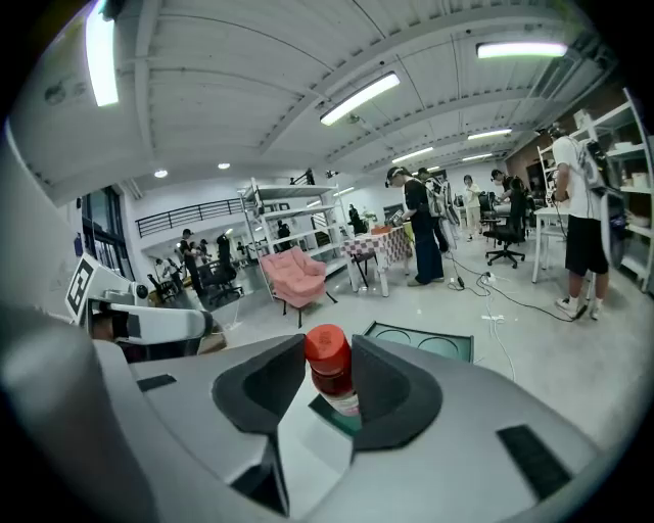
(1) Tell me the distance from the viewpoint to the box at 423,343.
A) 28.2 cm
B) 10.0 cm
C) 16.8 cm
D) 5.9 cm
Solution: A
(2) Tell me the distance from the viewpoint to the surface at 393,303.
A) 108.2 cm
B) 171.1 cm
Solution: B
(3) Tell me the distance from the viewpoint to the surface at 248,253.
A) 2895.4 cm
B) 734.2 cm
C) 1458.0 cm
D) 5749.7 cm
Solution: B
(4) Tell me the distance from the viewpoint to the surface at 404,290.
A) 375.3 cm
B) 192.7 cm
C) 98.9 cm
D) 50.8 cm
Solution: B
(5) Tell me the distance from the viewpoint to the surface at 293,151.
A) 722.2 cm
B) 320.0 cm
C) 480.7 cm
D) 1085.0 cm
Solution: B
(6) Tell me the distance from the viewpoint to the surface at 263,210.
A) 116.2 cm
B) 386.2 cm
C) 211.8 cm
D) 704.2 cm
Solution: C
